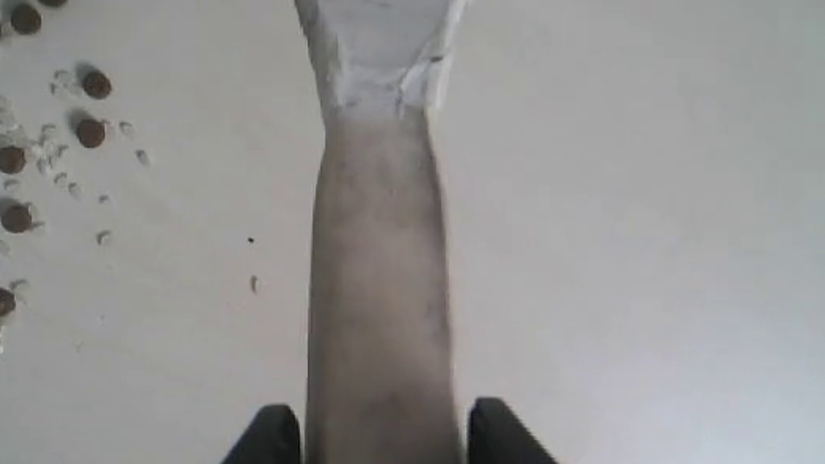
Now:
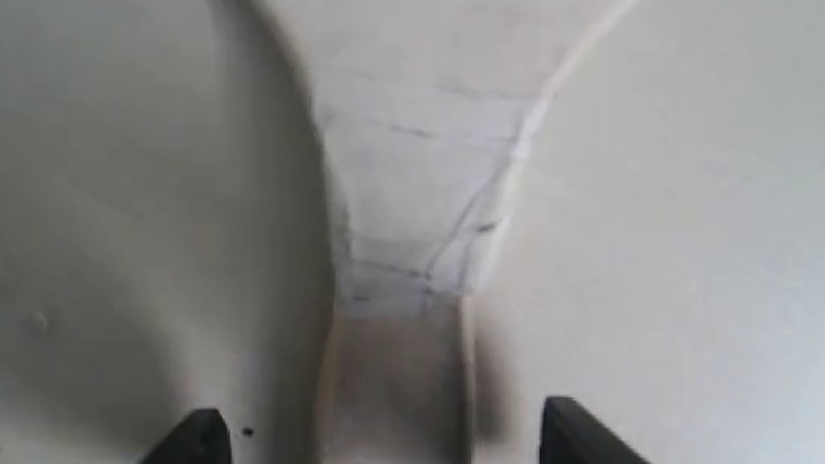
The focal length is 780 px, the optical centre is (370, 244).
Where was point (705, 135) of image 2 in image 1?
[508, 111]
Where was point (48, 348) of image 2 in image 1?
[148, 177]
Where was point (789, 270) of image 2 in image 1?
[543, 188]
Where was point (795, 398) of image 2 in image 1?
[540, 257]
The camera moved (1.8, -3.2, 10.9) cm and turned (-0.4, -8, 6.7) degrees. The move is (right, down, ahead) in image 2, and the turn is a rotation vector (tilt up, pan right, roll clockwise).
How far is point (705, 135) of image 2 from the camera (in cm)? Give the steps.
Match in image 1: (508, 111)
Lens distortion: small
With the camera's turn undone = (508, 111) rotated by (0.4, 8, -6.7) degrees = (606, 79)
Disparity in x = 606 - 705 = -99 px
Pixels from centre = 606 - 370 = 236 px
Depth = (focal length * move right - pixels from centre * move ahead) / disparity = (780 * 1.8 - 236 * 10.9) / (-99) = (1404 - 2572.4) / (-99) = -1168.4 / (-99) = 11.8 cm
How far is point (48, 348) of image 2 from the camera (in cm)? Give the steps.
Match in image 1: (148, 177)
Lens distortion: small
With the camera's turn undone = (148, 177) rotated by (0.4, 8, -6.7) degrees = (255, 193)
Disparity in x = 255 - 48 = 207 px
Pixels from centre = 255 - 370 = -115 px
Depth = (focal length * move right - pixels from centre * move ahead) / disparity = (780 * 1.8 - (-115) * 10.9) / 207 = (1404 - (-1253.5)) / 207 = 2657.5 / 207 = 12.8 cm
